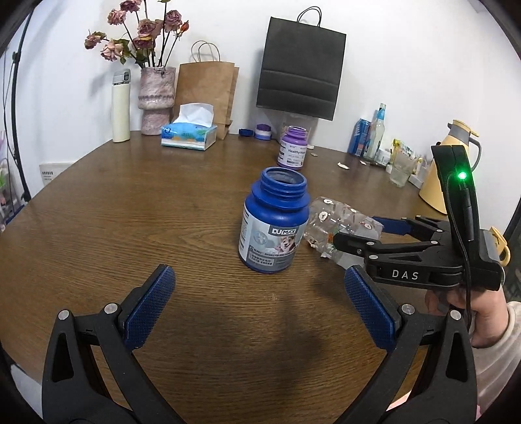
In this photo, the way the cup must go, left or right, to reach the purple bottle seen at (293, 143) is left.
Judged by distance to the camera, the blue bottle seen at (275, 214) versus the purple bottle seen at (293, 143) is closer.
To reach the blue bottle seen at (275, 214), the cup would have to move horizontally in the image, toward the left.
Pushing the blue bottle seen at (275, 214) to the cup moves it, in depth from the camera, farther
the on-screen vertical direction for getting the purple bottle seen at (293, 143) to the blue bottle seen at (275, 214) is down
